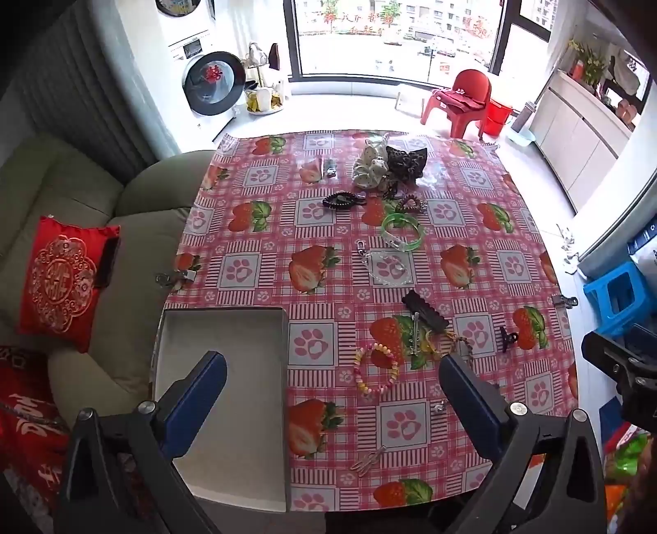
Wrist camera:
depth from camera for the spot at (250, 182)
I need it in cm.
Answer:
52 cm
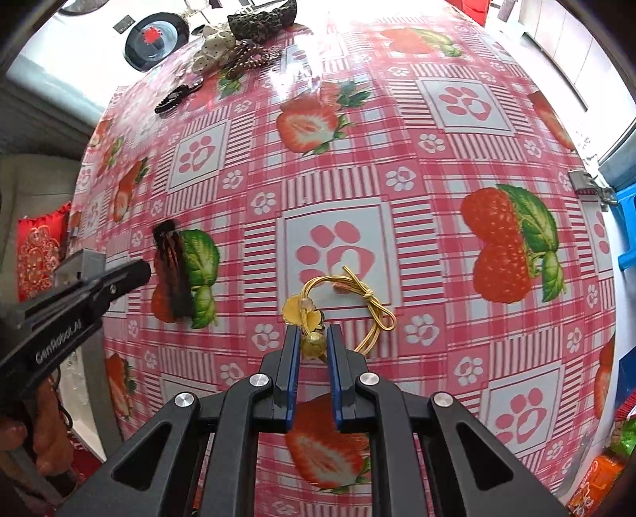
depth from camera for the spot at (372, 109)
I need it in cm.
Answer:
16 cm
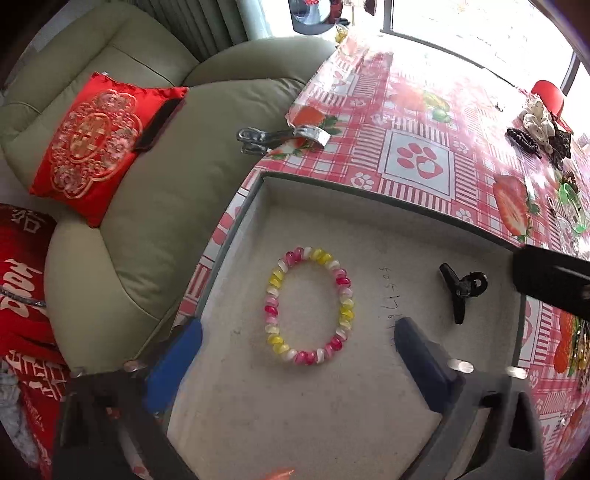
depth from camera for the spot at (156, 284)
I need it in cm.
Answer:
31 cm
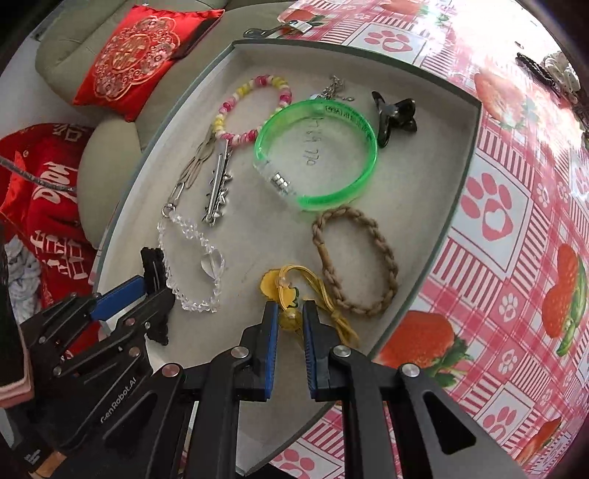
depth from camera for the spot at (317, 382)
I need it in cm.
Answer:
6 cm
